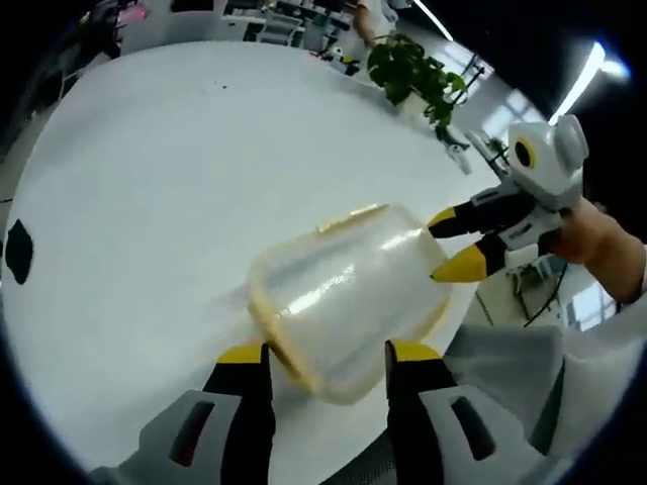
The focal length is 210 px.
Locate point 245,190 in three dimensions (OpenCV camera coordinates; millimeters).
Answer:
(-94, -60, 223)

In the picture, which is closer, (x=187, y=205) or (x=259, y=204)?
(x=187, y=205)

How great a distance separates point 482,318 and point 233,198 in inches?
91.54

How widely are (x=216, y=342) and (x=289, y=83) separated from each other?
0.558 metres

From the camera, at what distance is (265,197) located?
0.231 meters

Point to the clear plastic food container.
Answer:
[349,294]

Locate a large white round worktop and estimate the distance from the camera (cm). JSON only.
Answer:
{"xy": [151, 182], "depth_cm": 17.2}

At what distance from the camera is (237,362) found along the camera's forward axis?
0.251ft

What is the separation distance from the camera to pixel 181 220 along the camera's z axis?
17.4cm

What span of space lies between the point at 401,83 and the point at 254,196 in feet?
2.063

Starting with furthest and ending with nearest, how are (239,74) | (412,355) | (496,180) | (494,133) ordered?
(494,133)
(496,180)
(239,74)
(412,355)

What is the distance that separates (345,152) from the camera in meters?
0.348

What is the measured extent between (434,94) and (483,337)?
0.700m

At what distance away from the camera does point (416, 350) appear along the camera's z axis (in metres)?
0.088

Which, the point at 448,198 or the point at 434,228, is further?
the point at 448,198

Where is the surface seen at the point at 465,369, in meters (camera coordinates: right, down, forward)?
(0.192, 0.177, 0.218)

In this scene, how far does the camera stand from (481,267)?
0.138 meters

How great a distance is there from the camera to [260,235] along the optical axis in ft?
0.679

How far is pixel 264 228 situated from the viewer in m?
0.212

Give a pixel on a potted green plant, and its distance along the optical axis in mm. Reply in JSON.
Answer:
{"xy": [409, 69], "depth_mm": 452}
